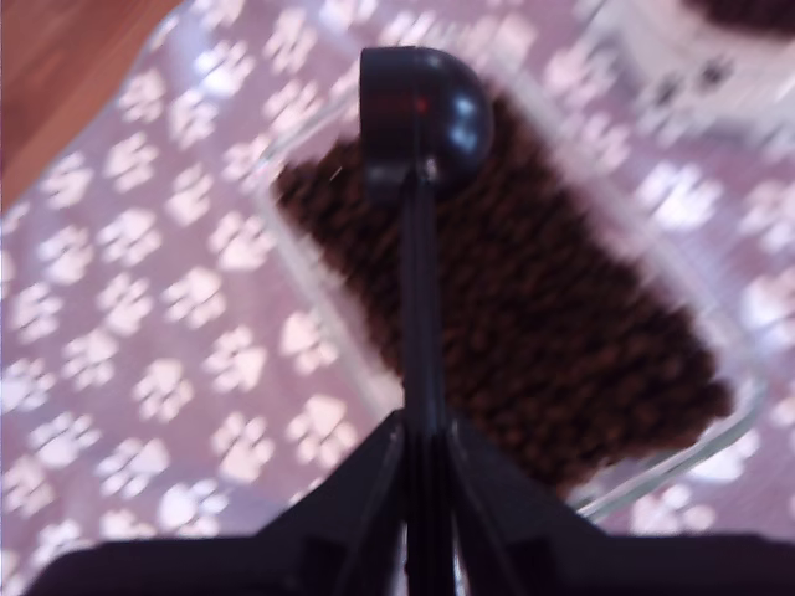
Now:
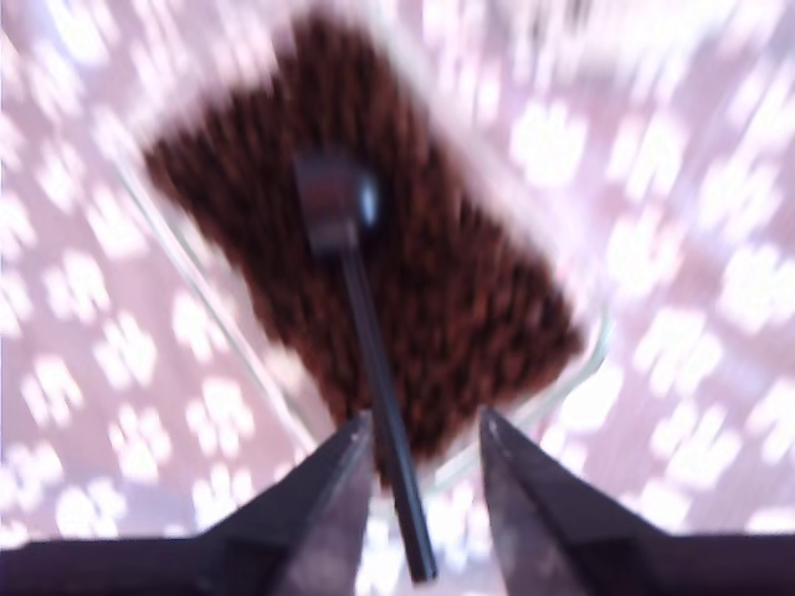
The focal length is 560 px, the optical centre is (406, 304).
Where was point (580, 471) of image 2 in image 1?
[702, 532]
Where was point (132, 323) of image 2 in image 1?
[244, 334]
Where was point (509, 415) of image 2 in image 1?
[636, 473]
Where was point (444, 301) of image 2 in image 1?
[567, 342]
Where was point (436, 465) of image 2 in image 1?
hidden
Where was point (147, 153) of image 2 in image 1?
[280, 174]
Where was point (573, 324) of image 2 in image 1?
[718, 383]
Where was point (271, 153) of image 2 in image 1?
hidden
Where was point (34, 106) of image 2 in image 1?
[170, 119]
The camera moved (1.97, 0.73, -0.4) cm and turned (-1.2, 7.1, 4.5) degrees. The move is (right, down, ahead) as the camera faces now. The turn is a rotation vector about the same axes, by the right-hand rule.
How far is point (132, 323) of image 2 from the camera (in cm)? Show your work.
Match in image 1: (244, 334)
Lens distortion: small
Without the rotation = (244, 334) rotated by (1.2, -7.1, -4.5) degrees = (168, 339)
Shift in x = 168 − 132 = 36 px
Pixels from centre = 168 − 406 = -238 px
Depth = (focal length × move right − pixels from centre × move ahead) / shift = (560 × 1.97 − (-238) × (-0.4)) / 36 = (1103.2 − 95.2) / 36 = 1008 / 36 = 28.0 cm
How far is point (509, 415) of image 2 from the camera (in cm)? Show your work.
Match in image 1: (636, 473)
Lens distortion: small
Without the rotation = (636, 473) rotated by (1.2, -7.1, -4.5) degrees = (569, 438)
Shift in x = 569 − 509 = 60 px
Pixels from centre = 569 − 406 = 163 px
Depth = (focal length × move right − pixels from centre × move ahead) / shift = (560 × 1.97 − 163 × (-0.4)) / 60 = (1103.2 − (-65.2)) / 60 = 1168.4 / 60 = 19.5 cm
